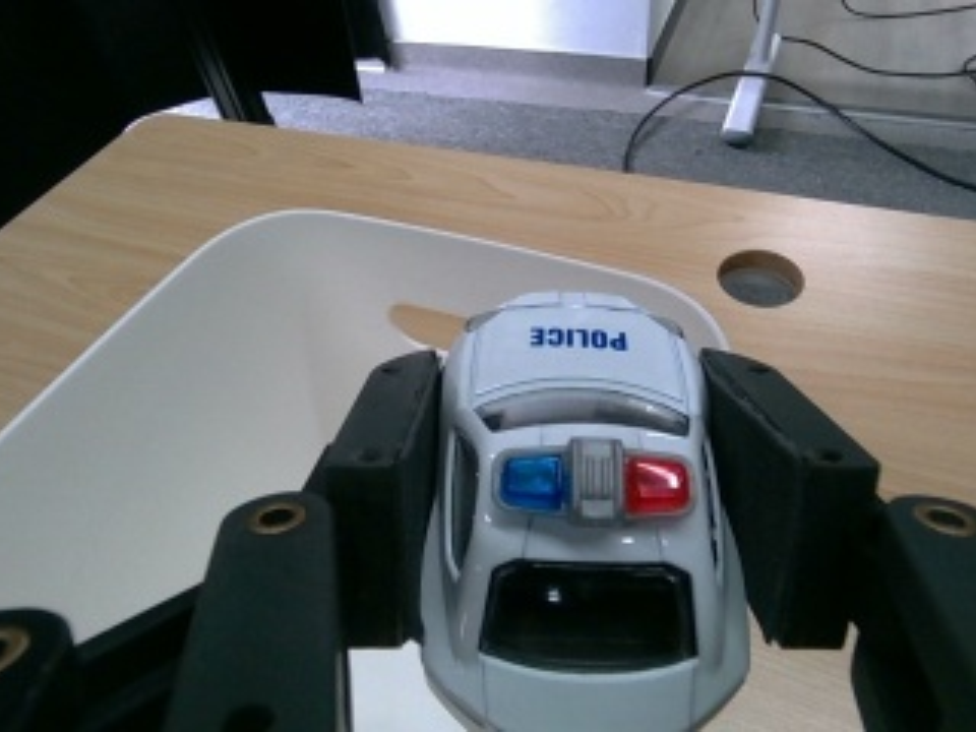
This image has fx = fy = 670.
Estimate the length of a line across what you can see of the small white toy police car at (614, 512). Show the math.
Real span ≈ 3.6 cm
Endpoints: (434, 512), (721, 512)
Span in pixels = 721 - 434 = 287 px
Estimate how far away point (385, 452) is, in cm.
7.4
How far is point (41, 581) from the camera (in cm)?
19.9
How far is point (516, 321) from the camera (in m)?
0.10
